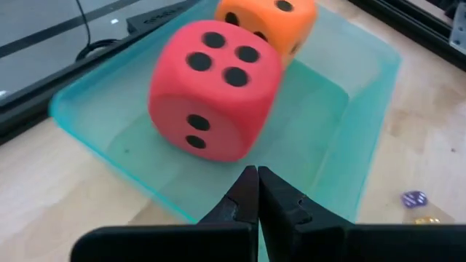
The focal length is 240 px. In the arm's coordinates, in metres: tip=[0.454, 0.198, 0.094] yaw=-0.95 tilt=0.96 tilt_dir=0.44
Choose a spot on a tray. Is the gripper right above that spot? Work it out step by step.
Tray: at (349, 109)
Where the gripper would land: (219, 221)
Gap right in the picture ≈ 0.147 m
Gap up in the picture ≈ 0.130 m
Picture right, in the arm's axes = (cos(yaw), sin(yaw)) = (cos(-0.95), sin(-0.95)) = (0.582, -0.813)
Picture up, in the arm's axes = (-sin(yaw), cos(yaw)) = (0.813, 0.582)
Move = gap right × picture right + gap up × picture up = 0.147 × (0.582, -0.813) + 0.130 × (0.813, 0.582) = (0.191, -0.044) m
New position = tip + move = (0.454, 0.198) + (0.191, -0.044) = (0.645, 0.154) m
Distance to move = √(0.191² + (-0.044)²) = 0.196 m
Lined up (within 0.02 m)? 0.196 ≥ 0.02, so no
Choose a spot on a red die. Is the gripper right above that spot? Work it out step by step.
Red die: at (212, 89)
Where the gripper would land: (219, 221)
Gap right in the picture ≈ -0.023 m
Gap up in the picture ≈ 0.052 m
Picture right, in the arm's axes = (cos(yaw), sin(yaw)) = (cos(-0.95), sin(-0.95)) = (0.582, -0.813)
Picture up, in the arm's axes = (-sin(yaw), cos(yaw)) = (0.813, 0.582)
Move = gap right × picture right + gap up × picture up = -0.023 × (0.582, -0.813) + 0.052 × (0.813, 0.582) = (0.029, 0.049) m
New position = tip + move = (0.454, 0.198) + (0.029, 0.049) = (0.483, 0.247) m
Distance to move = √(0.029² + 0.049²) = 0.057 m
Lined up (within 0.02 m)? 0.057 ≥ 0.02, so no
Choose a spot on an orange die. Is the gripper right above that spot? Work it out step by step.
Orange die: at (269, 22)
Where the gripper would land: (219, 221)
Gap right in the picture ≈ 0.018 m
Gap up in the picture ≈ 0.136 m
Picture right, in the arm's axes = (cos(yaw), sin(yaw)) = (cos(-0.95), sin(-0.95)) = (0.582, -0.813)
Picture up, in the arm's axes = (-sin(yaw), cos(yaw)) = (0.813, 0.582)
Move = gap right × picture right + gap up × picture up = 0.018 × (0.582, -0.813) + 0.136 × (0.813, 0.582) = (0.121, 0.065) m
New position = tip + move = (0.454, 0.198) + (0.121, 0.065) = (0.575, 0.263) m
Distance to move = √(0.121² + 0.065²) = 0.137 m
Lined up (within 0.02 m)? 0.137 ≥ 0.02, so no
